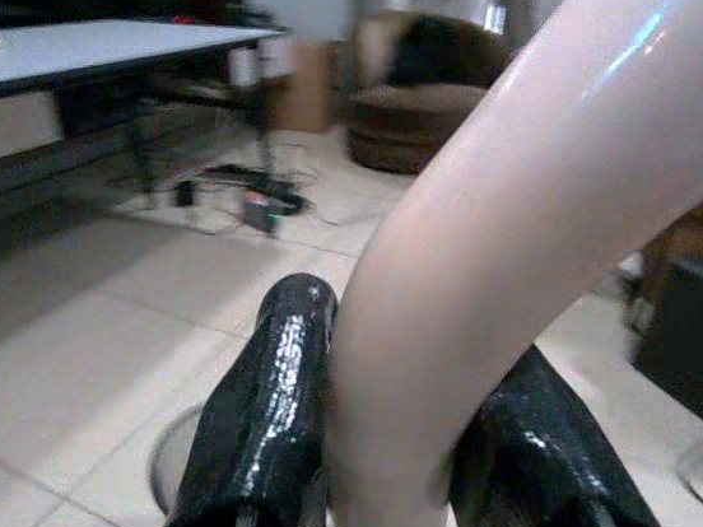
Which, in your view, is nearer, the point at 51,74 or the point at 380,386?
the point at 380,386

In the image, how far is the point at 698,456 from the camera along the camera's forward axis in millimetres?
986

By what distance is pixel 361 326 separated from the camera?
6.5cm

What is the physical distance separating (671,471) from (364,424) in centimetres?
112.4

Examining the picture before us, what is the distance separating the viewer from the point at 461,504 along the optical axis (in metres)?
0.066

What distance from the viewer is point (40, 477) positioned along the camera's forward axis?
0.913 m

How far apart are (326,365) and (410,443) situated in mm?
15

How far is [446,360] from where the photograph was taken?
61 millimetres

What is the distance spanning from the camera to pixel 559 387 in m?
0.064

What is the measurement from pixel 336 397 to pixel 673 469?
1.127 meters

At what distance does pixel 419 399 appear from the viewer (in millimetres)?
62

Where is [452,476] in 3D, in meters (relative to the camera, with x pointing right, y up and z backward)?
(0.013, -0.028, -0.068)

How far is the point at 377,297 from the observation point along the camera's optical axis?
6.3 centimetres

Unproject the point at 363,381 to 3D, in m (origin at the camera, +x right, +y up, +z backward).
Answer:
(0.001, -0.015, -0.066)

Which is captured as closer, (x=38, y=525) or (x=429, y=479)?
(x=429, y=479)

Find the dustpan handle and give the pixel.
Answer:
(503, 219)
